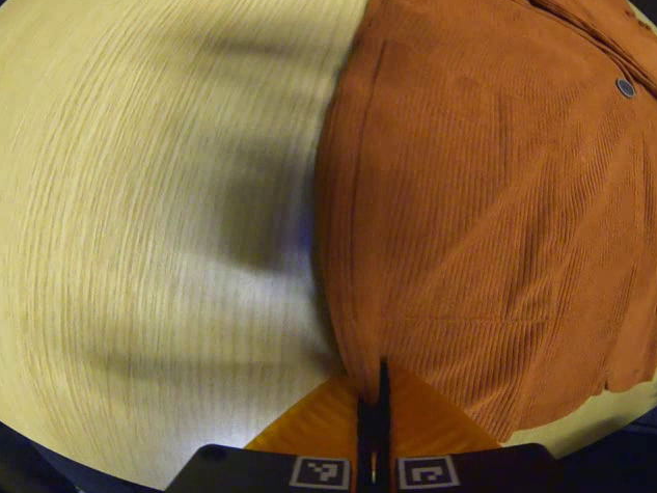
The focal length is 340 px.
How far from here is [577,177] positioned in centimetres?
15.3

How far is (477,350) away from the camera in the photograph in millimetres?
142

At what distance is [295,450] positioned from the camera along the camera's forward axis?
74mm

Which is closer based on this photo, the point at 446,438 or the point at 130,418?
the point at 446,438

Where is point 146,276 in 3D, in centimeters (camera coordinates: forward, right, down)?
(12.9, -8.0, 1.5)

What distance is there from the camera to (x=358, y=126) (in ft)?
0.443

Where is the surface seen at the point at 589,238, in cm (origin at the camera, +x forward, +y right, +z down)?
(15.5, 15.5, -0.4)

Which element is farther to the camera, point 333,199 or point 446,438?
point 333,199

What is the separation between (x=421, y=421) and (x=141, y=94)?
0.190 m

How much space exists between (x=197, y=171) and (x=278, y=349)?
0.092m

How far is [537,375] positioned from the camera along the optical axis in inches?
5.92

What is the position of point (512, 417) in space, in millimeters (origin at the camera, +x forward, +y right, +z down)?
(143, 99, 113)

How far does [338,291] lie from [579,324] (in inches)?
6.10

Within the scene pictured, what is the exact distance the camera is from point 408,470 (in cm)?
5.9

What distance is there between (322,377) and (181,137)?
13.6 cm

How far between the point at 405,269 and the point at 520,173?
0.086m

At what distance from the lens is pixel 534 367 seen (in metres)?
0.148

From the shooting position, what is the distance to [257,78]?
0.439 feet

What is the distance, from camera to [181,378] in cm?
13.1

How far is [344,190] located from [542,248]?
10.9 cm
